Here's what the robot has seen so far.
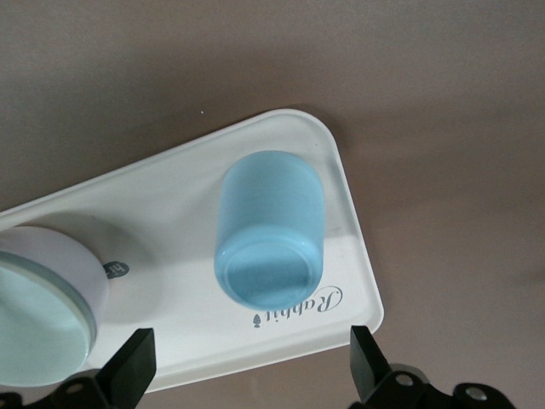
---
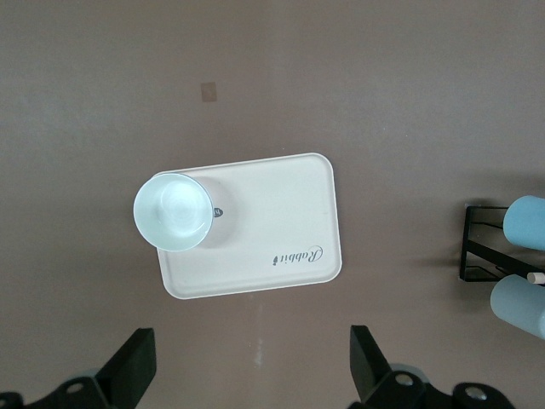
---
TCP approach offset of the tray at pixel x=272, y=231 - 39.6 cm.
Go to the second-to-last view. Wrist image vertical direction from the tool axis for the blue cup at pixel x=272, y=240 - Up.
